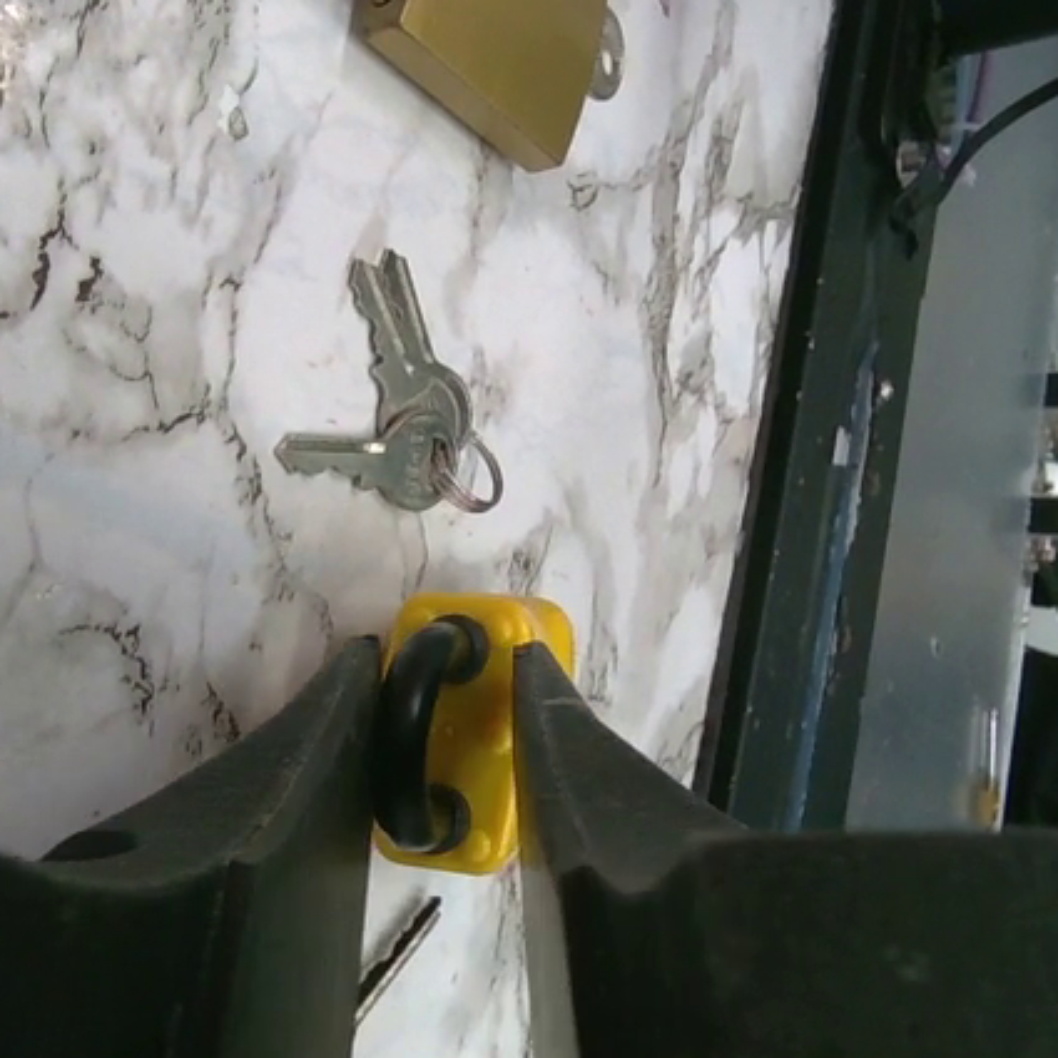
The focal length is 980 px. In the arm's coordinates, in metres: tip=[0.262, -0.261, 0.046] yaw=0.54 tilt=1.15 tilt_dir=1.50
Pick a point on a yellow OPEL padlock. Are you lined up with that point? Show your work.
Yellow OPEL padlock: pixel (446, 730)
Going straight down, the gripper lands at: (447, 667)
Offset right in the image ≈ 0.004 m
Offset up in the image ≈ -0.011 m
Image right, in the arm's axes = (cos(yaw), sin(yaw)) = (cos(0.54), sin(0.54)) = (0.858, 0.514)
Image up, in the arm's axes = (-sin(yaw), cos(yaw)) = (-0.514, 0.858)
Move = offset right × image right + offset up × image up = 0.004 × (0.858, 0.514) + (-0.011) × (-0.514, 0.858) = (0.009, -0.007) m
New position = tip + move = (0.262, -0.261) + (0.009, -0.007) = (0.271, -0.268) m
Length of the move = √(0.009² + (-0.007)²) = 0.011 m
Lined up (within 0.02 m)? 0.011 < 0.02, so yes
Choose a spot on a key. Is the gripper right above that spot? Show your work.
Key: pixel (392, 464)
Going straight down, the gripper lands at: (447, 667)
Offset right in the image ≈ 0.016 m (measured parallel to the ground, though from here the point appears left of the landing spot)
Offset up in the image ≈ 0.032 m
Image right, in the arm's axes = (cos(yaw), sin(yaw)) = (cos(0.54), sin(0.54)) = (0.858, 0.514)
Image up, in the arm's axes = (-sin(yaw), cos(yaw)) = (-0.514, 0.858)
Move = offset right × image right + offset up × image up = 0.016 × (0.858, 0.514) + 0.032 × (-0.514, 0.858) = (-0.003, 0.036) m
New position = tip + move = (0.262, -0.261) + (-0.003, 0.036) = (0.259, -0.225) m
Length of the move = √((-0.003)² + 0.036²) = 0.036 m
Lined up (within 0.02 m)? 0.036 ≥ 0.02, so no
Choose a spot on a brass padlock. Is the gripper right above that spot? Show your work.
Brass padlock: pixel (491, 21)
Going straight down, the gripper lands at: (447, 667)
Offset right in the image ≈ 0.025 m
Offset up in the image ≈ 0.112 m
Image right, in the arm's axes = (cos(yaw), sin(yaw)) = (cos(0.54), sin(0.54)) = (0.858, 0.514)
Image up, in the arm's axes = (-sin(yaw), cos(yaw)) = (-0.514, 0.858)
Move = offset right × image right + offset up × image up = 0.025 × (0.858, 0.514) + 0.112 × (-0.514, 0.858) = (-0.036, 0.109) m
New position = tip + move = (0.262, -0.261) + (-0.036, 0.109) = (0.226, -0.152) m
Length of the move = √((-0.036)² + 0.109²) = 0.115 m
Lined up (within 0.02 m)? 0.115 ≥ 0.02, so no
